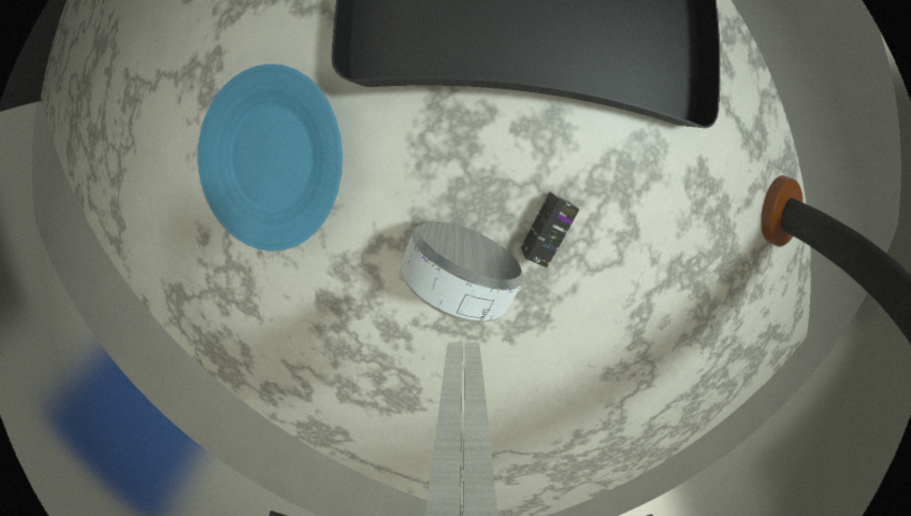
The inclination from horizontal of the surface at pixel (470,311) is 11 deg.
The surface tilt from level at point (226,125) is 27 deg.
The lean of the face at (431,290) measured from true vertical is 64 deg.
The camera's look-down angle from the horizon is 66 deg.
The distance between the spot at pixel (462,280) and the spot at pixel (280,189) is 18.8 cm.
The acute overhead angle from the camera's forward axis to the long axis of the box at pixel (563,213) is 19 deg.
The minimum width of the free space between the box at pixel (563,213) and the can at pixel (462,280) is 0.8 cm.
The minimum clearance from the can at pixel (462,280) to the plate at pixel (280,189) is 7.0 cm.
